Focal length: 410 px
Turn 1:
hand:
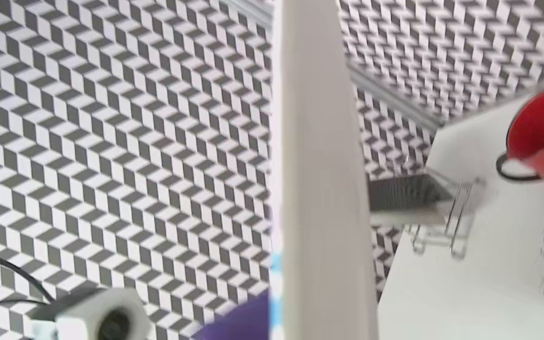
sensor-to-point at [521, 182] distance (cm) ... 50
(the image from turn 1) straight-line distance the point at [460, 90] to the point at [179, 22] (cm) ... 52
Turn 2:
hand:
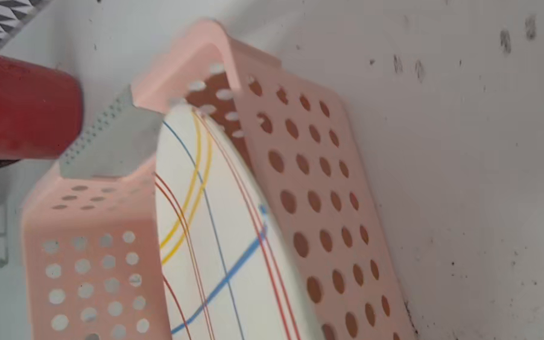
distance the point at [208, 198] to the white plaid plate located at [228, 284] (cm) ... 3
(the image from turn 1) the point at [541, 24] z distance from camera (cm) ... 49
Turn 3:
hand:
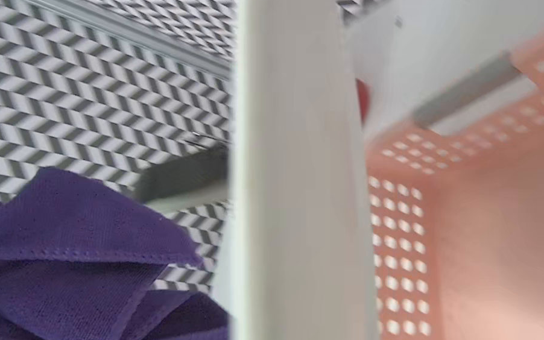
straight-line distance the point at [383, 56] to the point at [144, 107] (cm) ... 50
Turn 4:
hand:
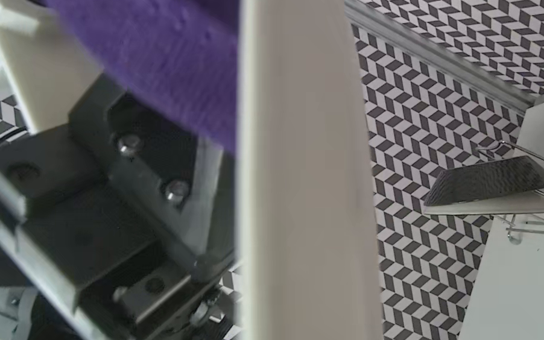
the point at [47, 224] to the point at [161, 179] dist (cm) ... 4
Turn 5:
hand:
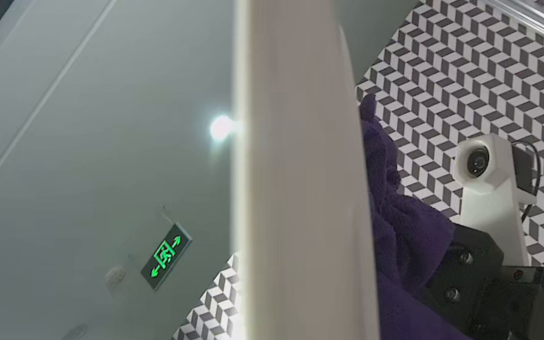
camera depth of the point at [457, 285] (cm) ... 21
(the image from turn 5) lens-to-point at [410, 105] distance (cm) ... 79
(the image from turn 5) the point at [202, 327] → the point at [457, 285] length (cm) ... 80
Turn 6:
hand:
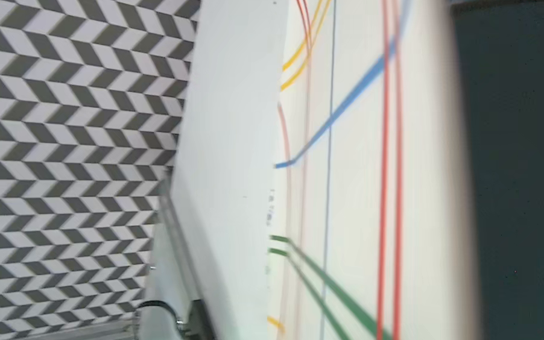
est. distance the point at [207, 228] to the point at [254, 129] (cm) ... 15
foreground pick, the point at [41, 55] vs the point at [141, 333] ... point at [41, 55]
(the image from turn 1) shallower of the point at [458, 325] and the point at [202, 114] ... point at [458, 325]
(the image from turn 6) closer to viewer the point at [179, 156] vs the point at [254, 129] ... point at [254, 129]
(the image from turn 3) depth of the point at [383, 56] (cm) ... 45
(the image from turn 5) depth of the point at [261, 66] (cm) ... 6
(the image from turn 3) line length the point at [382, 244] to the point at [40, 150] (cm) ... 63
